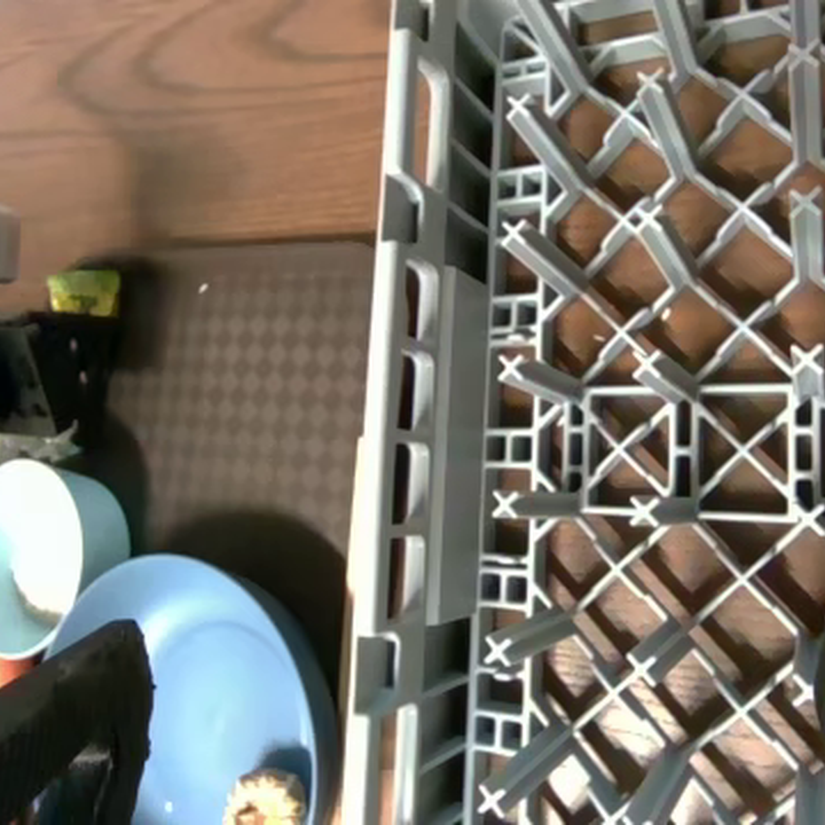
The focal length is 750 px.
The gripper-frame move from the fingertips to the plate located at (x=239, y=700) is 14.4 cm to the left, 25.4 cm down and 24.1 cm forward.
